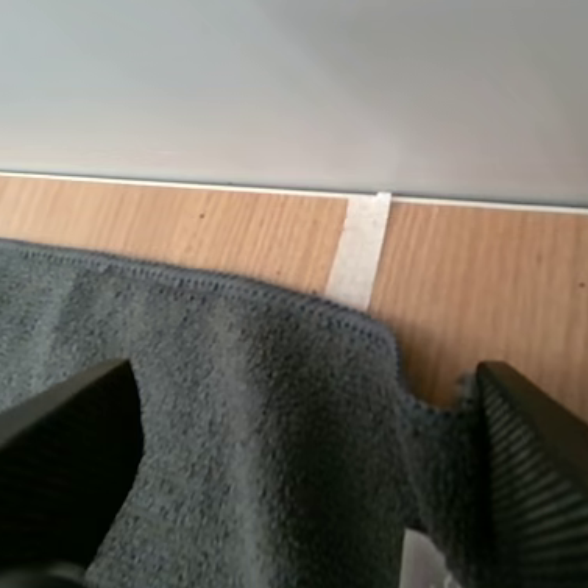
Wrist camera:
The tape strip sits 0.147 m from the camera.
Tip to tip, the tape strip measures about 0.027 m.
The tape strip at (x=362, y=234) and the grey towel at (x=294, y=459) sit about 0.054 m from each other.
